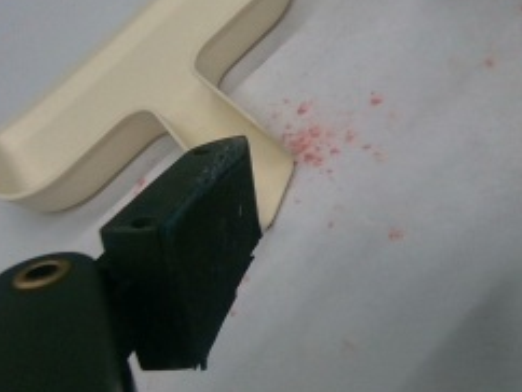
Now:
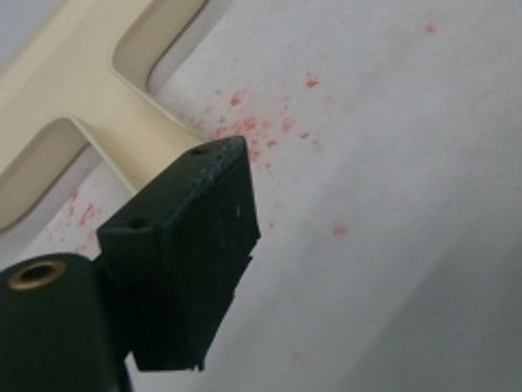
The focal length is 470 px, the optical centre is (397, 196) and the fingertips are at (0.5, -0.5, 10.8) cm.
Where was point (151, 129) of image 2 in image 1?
[222, 129]
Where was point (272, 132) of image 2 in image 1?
[336, 141]
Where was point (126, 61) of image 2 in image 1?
[205, 64]
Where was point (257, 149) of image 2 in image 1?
[320, 156]
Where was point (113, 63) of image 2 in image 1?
[195, 65]
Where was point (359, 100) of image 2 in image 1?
[419, 120]
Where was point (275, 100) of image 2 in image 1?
[339, 113]
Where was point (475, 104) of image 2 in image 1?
out of view
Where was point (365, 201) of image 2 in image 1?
[421, 210]
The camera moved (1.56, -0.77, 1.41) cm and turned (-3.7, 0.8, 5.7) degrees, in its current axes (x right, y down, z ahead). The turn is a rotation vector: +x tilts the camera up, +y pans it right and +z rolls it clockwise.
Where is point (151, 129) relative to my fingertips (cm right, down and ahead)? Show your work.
Match in image 1: (222, 129)
Lens distortion: small
Without the rotation = (222, 129) rotated by (3.7, -0.8, -5.7) degrees = (205, 116)
Disparity in x = 205 − 151 = 54 px
Pixels from centre = 205 − 397 = -192 px
Depth = (focal length × move right − pixels from centre × move ahead) / disparity = (470 × 1.56 − (-192) × 1.41) / 54 = (733.2 − (-270.72)) / 54 = 1003.92 / 54 = 18.6 cm
Right of the camera = (x − centre x) × depth / focal length = (151 − 397) × 18.6 / 470 = -9.7 cm
Down from the camera = (y − centre y) × depth / focal length = (129 − 196) × 18.6 / 470 = -2.7 cm
Offset = (right, down, depth) − fingertips = (-9.7, -2.7, 18.6) − (0.5, -0.5, 10.8) = (-10.2, -2.2, 7.8) cm
Between the fingers? no
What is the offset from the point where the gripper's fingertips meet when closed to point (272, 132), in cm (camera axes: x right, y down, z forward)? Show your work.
Match in image 1: (336, 141)
Lens distortion: small
Without the rotation = (336, 141) rotated by (3.7, -0.8, -5.7) degrees = (322, 117)
Disparity in x = 322 − 272 = 50 px
Pixels from centre = 322 − 397 = -75 px
Depth = (focal length × move right − pixels from centre × move ahead) / disparity = (470 × 1.56 − (-75) × 1.41) / 50 = (733.2 − (-105.75)) / 50 = 838.95 / 50 = 16.8 cm
Right of the camera = (x − centre x) × depth / focal length = (272 − 397) × 16.8 / 470 = -4.5 cm
Down from the camera = (y − centre y) × depth / focal length = (132 − 196) × 16.8 / 470 = -2.3 cm
Offset = (right, down, depth) − fingertips = (-4.5, -2.3, 16.8) − (0.5, -0.5, 10.8) = (-5.0, -1.8, 6.0) cm
Between the fingers? no
